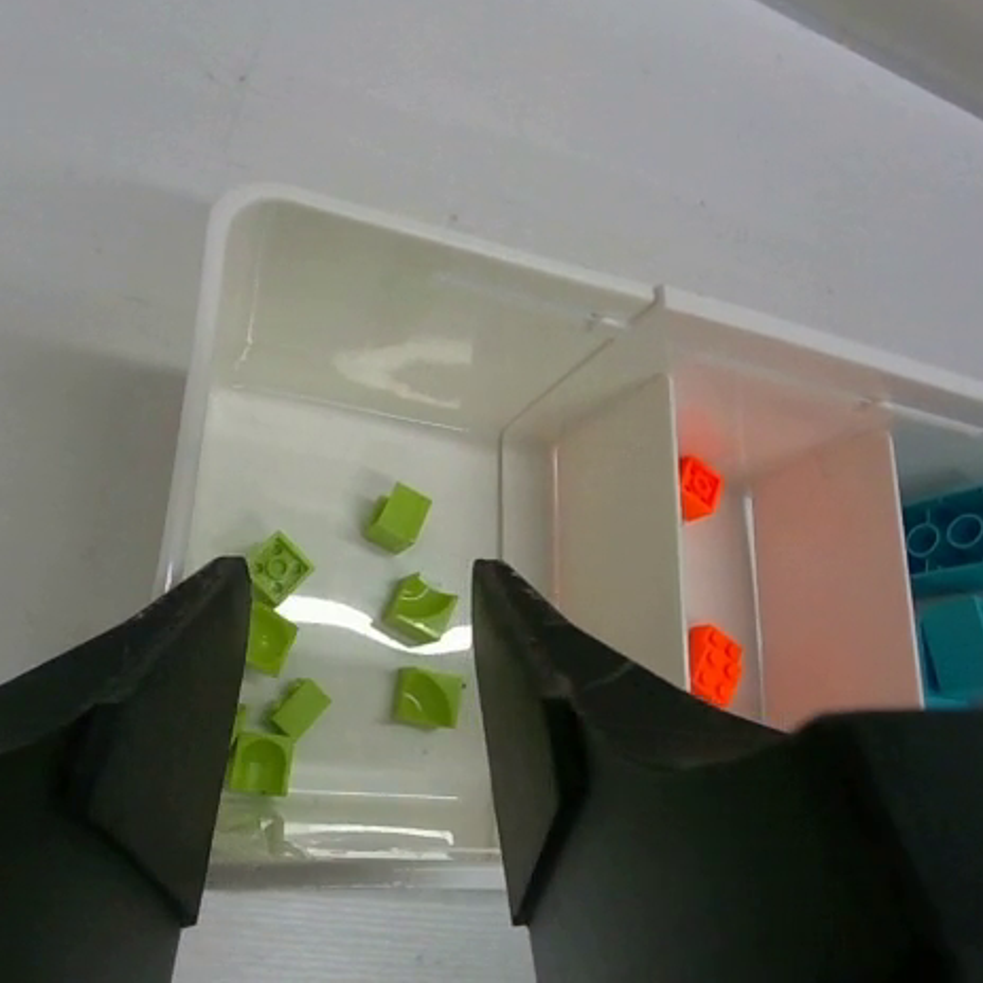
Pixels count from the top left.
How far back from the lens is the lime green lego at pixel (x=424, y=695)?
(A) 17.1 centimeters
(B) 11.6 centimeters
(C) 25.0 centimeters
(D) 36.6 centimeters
C
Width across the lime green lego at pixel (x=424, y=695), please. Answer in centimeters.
2.0 centimeters
